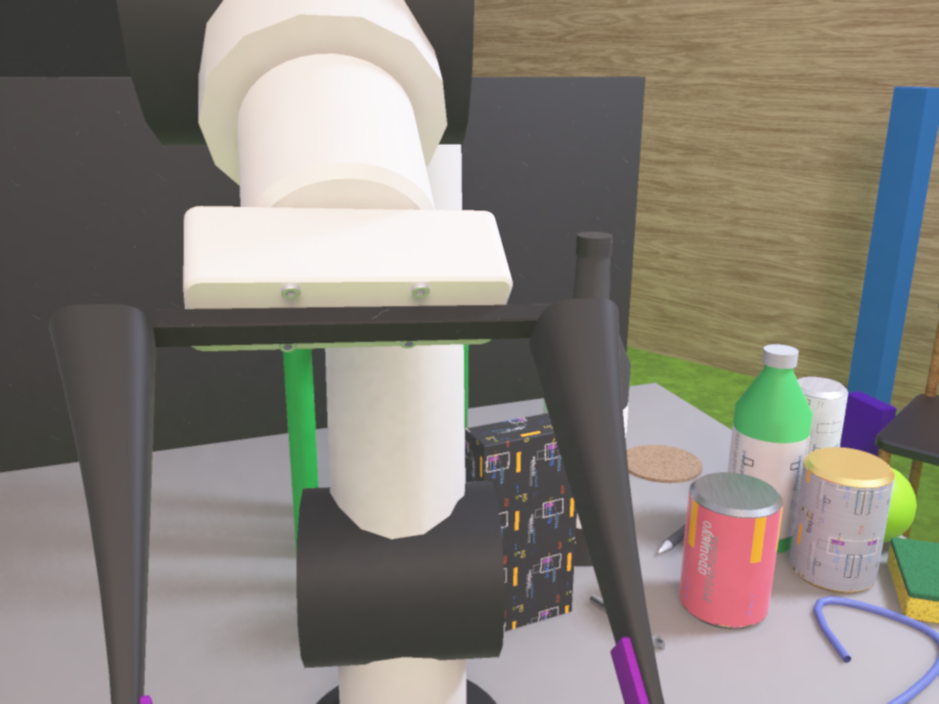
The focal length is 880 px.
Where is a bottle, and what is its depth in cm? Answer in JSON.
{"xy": [774, 432], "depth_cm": 79.4}
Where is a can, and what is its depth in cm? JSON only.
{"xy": [841, 519], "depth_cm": 74.9}
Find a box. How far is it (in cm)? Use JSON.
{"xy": [528, 514], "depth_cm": 69.2}
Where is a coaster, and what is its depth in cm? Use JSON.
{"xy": [663, 463], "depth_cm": 100.6}
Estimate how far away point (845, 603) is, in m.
0.752
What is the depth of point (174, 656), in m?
0.686
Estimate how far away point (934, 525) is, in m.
2.634
